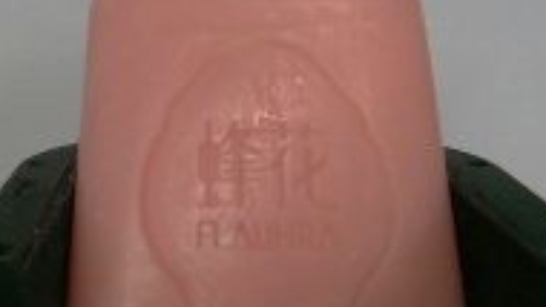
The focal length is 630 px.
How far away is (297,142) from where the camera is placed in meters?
0.07

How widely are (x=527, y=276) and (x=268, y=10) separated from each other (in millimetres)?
43

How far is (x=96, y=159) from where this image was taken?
7.4 centimetres

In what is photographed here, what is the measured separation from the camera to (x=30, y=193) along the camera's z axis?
2.95 inches

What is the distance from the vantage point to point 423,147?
3.19 inches

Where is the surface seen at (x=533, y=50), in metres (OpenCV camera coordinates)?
(0.066, -0.027, 0.173)

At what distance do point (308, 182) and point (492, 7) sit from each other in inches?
4.90

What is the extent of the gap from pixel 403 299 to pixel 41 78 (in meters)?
0.11

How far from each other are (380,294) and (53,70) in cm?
11.2

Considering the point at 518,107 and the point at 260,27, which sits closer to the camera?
the point at 260,27

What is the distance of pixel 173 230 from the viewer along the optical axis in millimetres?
70

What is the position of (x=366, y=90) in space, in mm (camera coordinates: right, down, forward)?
(11, -8, 80)

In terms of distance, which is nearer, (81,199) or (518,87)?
(81,199)

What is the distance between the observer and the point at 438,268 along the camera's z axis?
77mm

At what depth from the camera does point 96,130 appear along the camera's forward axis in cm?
7.5

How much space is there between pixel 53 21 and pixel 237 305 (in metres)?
0.12

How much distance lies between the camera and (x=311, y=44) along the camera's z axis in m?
0.08

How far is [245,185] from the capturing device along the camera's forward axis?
0.07 m

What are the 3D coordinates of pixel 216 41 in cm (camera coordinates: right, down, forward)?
(-0.7, -1.4, 7.8)
